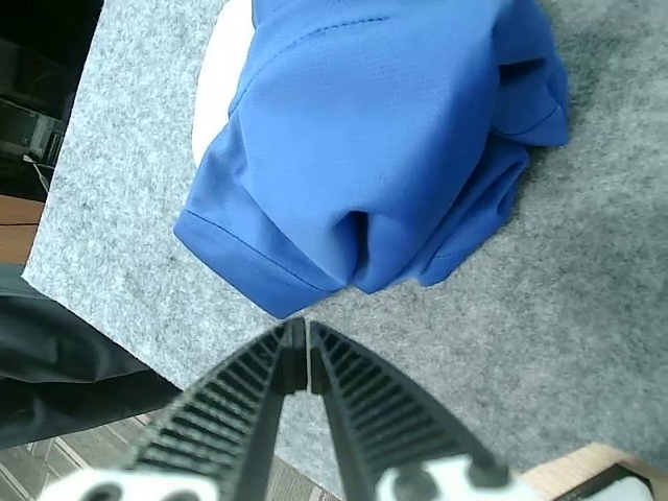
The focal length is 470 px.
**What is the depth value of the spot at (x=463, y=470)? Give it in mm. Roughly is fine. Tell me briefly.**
The depth is 77 millimetres.

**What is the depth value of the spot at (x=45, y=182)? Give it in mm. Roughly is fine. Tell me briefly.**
The depth is 1243 millimetres.

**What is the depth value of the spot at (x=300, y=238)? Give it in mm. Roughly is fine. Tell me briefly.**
The depth is 187 millimetres.

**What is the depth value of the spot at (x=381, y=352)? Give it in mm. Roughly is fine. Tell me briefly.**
The depth is 253 millimetres.

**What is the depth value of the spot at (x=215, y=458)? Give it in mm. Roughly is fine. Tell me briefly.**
The depth is 82 millimetres.

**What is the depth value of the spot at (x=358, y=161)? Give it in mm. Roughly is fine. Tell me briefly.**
The depth is 153 millimetres.

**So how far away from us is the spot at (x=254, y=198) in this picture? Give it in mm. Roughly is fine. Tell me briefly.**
202 millimetres.

